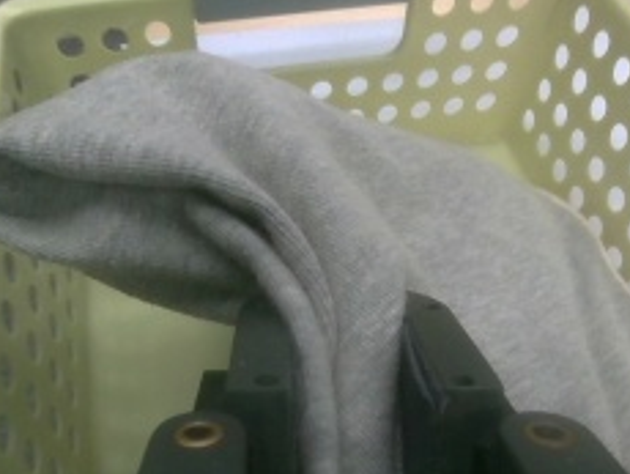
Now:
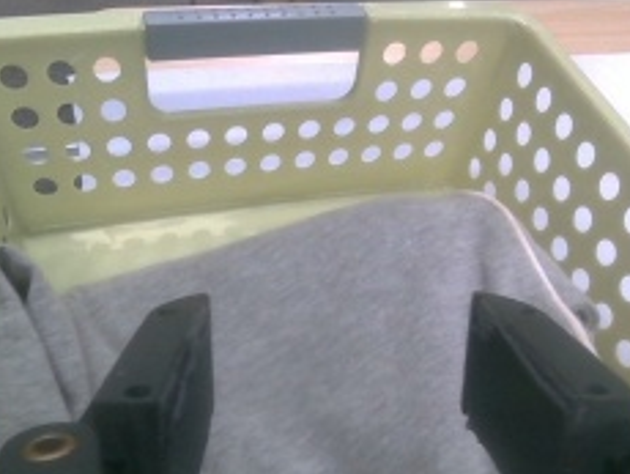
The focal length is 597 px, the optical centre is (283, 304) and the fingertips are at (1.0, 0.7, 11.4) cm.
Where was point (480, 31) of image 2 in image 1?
out of view
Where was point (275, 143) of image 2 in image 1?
[323, 102]
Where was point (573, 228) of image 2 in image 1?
out of view
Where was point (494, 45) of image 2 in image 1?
out of view
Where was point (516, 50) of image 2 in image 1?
out of view
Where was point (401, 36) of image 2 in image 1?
out of view
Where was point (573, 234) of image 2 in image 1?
out of view
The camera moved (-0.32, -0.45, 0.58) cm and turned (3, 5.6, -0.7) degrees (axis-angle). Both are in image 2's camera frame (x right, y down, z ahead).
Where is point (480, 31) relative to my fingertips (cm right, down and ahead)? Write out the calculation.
Same point in image 1: out of view, so can't triangulate
Estimated depth ≈ 22.3 cm
Right of the camera = (x - centre x) · depth / focal length = (480 - 283) · 22.3 / 597 = 7.4 cm
Down from the camera = (y - centre y) · depth / focal length = (31 - 304) · 22.3 / 597 = -10.2 cm
From the fingertips = (right, down, depth) - fingertips = (7.4, -10.2, 22.3) - (1.0, 0.7, 11.4) = (6.4, -10.9, 10.9) cm
Between the fingers? no
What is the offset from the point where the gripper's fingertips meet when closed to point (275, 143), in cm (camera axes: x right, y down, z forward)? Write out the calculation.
Same point in image 1: (323, 102)
Lens distortion: small
Corrected for the turn = (323, 102) rotated by (-3, -5.6, 0.7) degrees = (267, 137)
Disparity in x = 267 - 275 = -8 px, too small to triangulate
Estimated depth ≈ 24.0 cm
Right of the camera = (x - centre x) · depth / focal length = (275 - 283) · 24.0 / 597 = -0.3 cm
Down from the camera = (y - centre y) · depth / focal length = (143 - 304) · 24.0 / 597 = -6.5 cm
From the fingertips = (right, down, depth) - fingertips = (-0.3, -6.5, 24.0) - (1.0, 0.7, 11.4) = (-1.3, -7.2, 12.6) cm
Between the fingers? no
